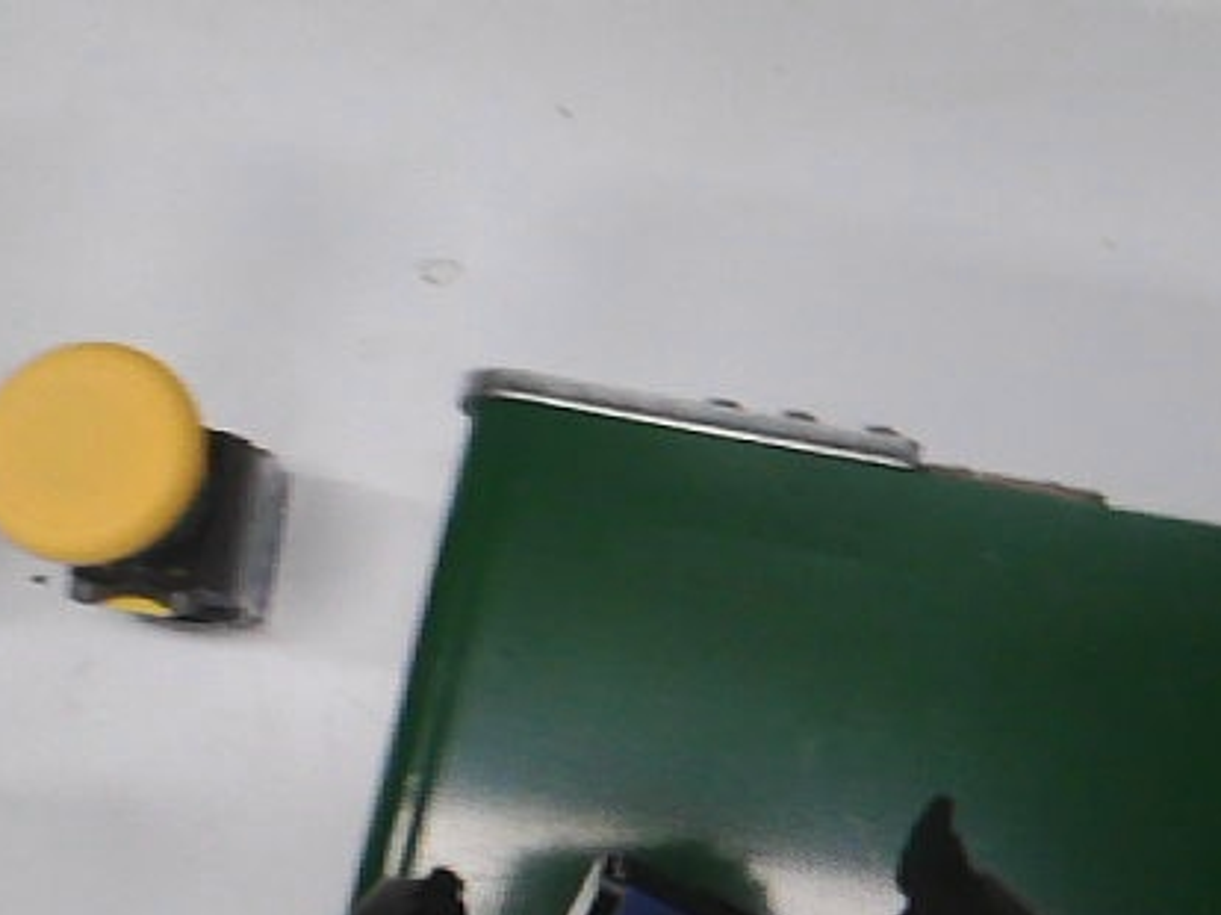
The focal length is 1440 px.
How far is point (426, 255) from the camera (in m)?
0.327
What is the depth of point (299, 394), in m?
0.321
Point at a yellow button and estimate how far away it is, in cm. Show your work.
Position in the image: (92, 441)
Opposite edges: (8, 536), (170, 373)
Size in the image = sqrt((170 - 8)^2 + (536 - 373)^2) = 230 px
Real size ≈ 3.8 cm
Depth = focal length * real size / size in the image = 1440 * 3.8 / 230 = 23.8 cm
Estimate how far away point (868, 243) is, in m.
0.329
